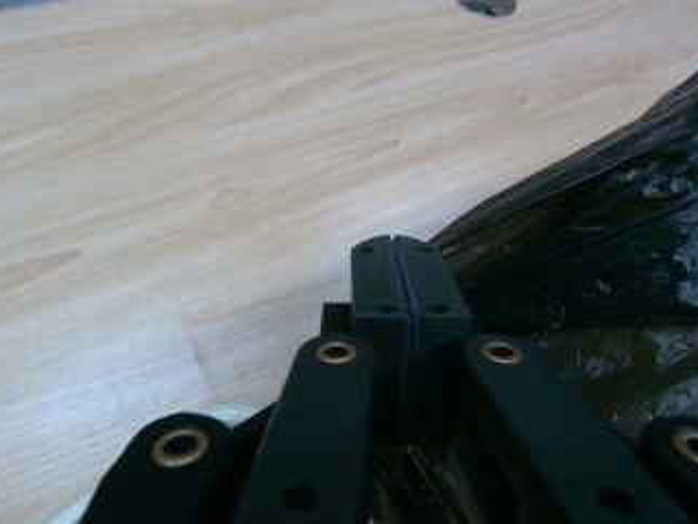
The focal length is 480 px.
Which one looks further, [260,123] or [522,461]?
[260,123]

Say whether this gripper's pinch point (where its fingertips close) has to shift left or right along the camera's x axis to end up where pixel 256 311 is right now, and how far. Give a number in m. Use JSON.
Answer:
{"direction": "left", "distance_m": 0.050}

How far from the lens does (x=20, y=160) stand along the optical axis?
24.0 centimetres

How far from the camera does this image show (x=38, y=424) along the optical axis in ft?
0.587

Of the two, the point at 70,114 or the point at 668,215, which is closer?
the point at 668,215

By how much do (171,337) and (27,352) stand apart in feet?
0.187

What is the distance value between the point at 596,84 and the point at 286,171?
0.224m

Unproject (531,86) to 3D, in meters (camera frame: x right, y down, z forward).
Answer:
(0.120, -0.116, 0.311)

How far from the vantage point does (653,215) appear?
0.258 feet

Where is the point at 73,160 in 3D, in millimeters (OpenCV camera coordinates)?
(-143, -53, 243)

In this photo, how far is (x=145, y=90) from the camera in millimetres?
273

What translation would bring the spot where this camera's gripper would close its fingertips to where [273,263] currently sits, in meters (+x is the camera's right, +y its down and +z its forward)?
(-0.045, -0.007, 0.111)

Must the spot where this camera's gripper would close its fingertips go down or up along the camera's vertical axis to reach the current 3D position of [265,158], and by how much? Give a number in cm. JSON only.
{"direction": "up", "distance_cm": 6.4}

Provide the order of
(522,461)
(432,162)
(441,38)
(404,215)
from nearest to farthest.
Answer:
1. (522,461)
2. (404,215)
3. (432,162)
4. (441,38)

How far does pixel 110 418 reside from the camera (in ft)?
0.599

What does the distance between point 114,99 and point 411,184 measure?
17.5cm

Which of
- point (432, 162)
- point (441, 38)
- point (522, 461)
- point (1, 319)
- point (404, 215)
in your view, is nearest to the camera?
point (522, 461)

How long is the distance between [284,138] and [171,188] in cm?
6.8

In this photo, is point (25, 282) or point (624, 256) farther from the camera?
point (25, 282)

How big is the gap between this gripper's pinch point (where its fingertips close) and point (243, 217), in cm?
14.1

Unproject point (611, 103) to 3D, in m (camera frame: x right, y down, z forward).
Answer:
(0.173, -0.104, 0.311)

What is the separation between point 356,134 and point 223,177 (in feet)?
0.263

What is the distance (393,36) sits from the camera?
0.324 metres

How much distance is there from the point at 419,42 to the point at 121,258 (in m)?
0.238

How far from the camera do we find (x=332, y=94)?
0.288 m

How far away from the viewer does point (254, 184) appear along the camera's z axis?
247 mm

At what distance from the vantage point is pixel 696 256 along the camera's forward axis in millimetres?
78
